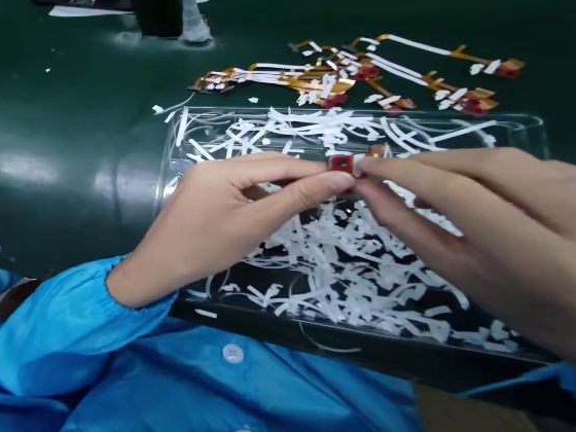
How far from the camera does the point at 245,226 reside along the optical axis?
0.602 ft

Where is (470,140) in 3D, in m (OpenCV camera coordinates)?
(0.134, -0.084, 0.333)

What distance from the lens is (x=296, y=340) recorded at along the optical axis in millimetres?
303

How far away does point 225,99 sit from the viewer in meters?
0.301

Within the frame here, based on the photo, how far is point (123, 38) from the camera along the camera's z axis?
28.1 cm

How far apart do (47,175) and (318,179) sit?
25.6 cm

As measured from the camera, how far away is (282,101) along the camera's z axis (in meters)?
0.313

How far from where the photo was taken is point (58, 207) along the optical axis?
10.57 inches

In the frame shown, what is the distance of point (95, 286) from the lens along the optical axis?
190mm

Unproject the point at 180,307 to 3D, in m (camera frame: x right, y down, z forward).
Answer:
(-0.089, 0.107, 0.293)

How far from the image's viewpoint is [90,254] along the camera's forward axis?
0.282m

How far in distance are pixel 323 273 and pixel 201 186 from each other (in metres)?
0.160

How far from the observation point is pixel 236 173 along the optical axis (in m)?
0.180

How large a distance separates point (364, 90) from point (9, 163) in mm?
363

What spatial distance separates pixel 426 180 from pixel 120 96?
0.279 m

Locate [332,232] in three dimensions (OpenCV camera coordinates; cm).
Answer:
(3.1, 1.6, 30.4)
